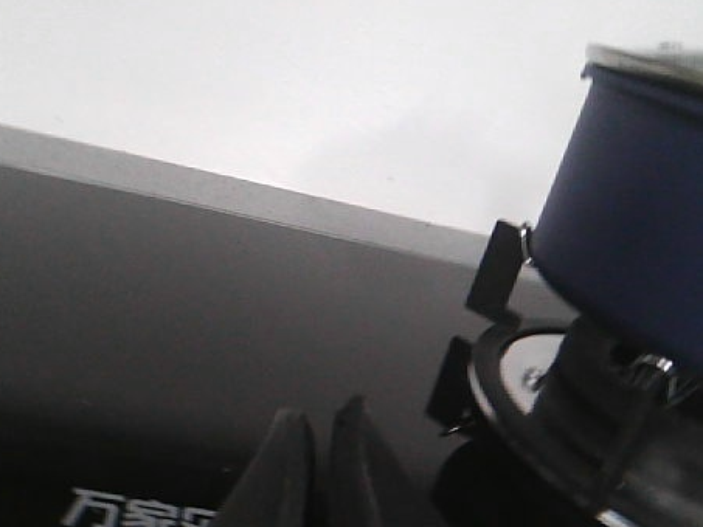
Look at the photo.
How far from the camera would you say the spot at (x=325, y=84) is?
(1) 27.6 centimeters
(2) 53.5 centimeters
(2)
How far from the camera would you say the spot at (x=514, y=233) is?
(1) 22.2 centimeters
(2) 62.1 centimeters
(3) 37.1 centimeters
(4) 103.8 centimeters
(3)
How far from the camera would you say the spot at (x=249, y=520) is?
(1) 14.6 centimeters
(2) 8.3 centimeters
(2)
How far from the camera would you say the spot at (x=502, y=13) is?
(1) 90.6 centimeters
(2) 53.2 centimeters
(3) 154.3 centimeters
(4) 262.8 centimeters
(2)
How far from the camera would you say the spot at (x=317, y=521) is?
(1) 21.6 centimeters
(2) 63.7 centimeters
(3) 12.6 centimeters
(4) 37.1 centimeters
(1)
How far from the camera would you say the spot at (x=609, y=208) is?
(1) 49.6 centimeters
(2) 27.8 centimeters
(2)
